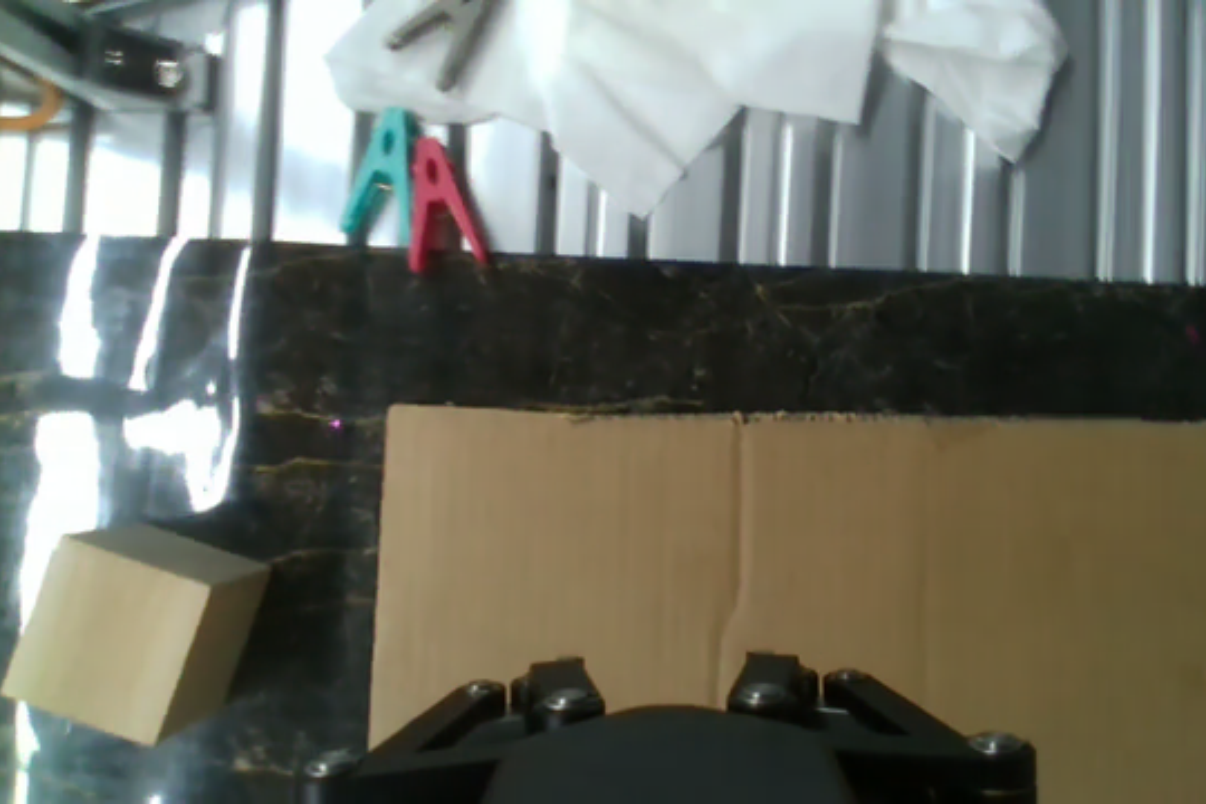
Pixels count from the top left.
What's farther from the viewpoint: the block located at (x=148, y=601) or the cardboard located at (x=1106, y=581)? The cardboard, it's more distant.
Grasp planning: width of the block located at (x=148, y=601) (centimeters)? Maybe 8 cm.
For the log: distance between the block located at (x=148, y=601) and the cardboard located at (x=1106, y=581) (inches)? About 15 in, straight-line.
